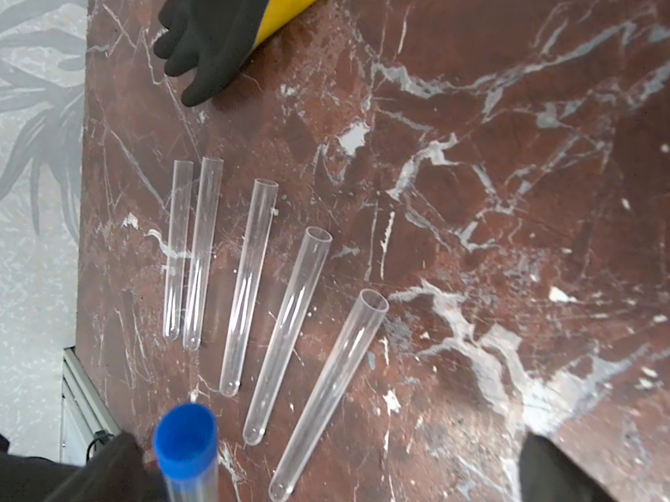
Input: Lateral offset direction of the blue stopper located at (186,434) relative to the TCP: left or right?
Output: left
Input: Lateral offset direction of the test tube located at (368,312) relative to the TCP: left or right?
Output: right
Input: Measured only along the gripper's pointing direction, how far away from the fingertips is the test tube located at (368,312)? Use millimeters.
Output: The test tube located at (368,312): 111 mm.
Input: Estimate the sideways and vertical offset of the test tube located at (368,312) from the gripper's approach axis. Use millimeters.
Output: Shift 20 mm to the right and 54 mm down.
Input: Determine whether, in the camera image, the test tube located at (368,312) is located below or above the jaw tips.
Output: In the camera image, the test tube located at (368,312) is above the jaw tips.
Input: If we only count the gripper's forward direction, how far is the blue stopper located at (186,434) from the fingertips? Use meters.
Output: Roughly 0.01 m ahead of the tips.
